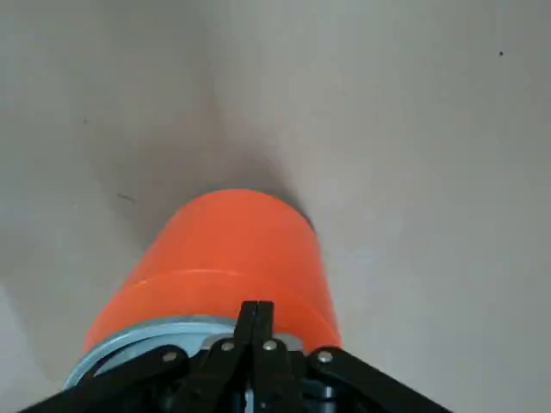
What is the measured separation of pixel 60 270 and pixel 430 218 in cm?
40.9

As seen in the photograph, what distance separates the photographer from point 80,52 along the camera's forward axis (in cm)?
29.7

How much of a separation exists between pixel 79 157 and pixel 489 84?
0.399 metres

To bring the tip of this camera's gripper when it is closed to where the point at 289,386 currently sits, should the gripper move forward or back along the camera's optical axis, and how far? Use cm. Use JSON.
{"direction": "back", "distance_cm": 7.4}

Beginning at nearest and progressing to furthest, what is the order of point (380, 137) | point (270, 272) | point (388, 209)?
point (270, 272), point (380, 137), point (388, 209)

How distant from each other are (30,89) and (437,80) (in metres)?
0.378

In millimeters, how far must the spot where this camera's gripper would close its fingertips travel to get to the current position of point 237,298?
16

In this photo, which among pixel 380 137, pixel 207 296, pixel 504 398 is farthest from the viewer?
pixel 504 398

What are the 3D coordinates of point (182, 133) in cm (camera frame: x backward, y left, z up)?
(-32.2, 9.1, 7.5)

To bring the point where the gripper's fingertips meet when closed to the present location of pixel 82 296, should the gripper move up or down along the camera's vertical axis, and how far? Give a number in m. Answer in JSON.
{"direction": "down", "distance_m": 0.048}

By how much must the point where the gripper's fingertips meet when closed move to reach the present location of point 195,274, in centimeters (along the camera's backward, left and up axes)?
(-2.0, 3.4, 1.7)

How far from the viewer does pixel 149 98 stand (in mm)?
311

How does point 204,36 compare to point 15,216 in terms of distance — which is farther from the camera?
point 15,216

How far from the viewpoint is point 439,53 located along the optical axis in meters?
0.299

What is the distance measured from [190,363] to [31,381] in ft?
1.498

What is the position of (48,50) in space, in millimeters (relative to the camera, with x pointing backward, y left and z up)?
(-296, 204, 144)

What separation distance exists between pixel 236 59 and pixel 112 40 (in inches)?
4.36

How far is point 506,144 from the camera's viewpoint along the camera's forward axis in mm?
328

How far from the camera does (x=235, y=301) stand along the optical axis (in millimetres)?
161

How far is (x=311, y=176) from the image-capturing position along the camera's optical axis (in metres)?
0.338

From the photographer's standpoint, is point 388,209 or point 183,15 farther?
point 388,209

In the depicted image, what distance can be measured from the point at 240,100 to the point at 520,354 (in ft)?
1.503

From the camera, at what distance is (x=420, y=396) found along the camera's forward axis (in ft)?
0.284

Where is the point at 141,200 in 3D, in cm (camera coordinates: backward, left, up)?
(-34.4, 14.0, 1.2)

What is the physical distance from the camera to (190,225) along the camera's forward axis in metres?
0.245

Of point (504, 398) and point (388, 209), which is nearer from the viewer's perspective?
point (388, 209)

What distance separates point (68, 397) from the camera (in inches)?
3.34
